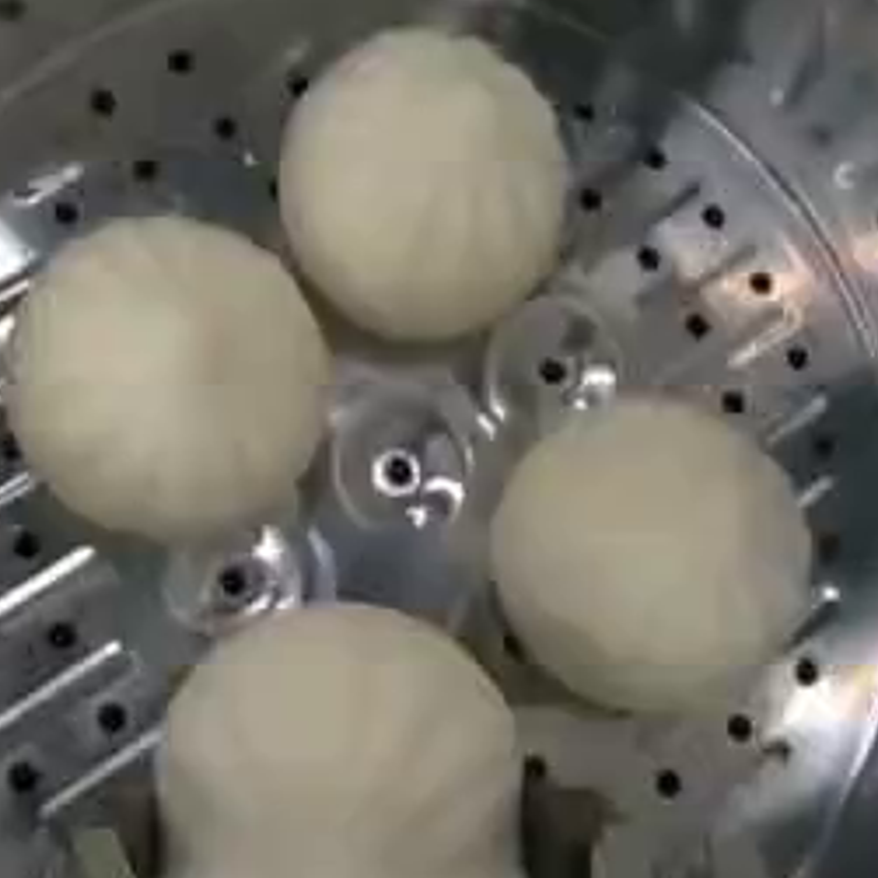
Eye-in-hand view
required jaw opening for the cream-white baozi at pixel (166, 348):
6.8 centimeters
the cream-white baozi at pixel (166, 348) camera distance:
23.6 centimeters
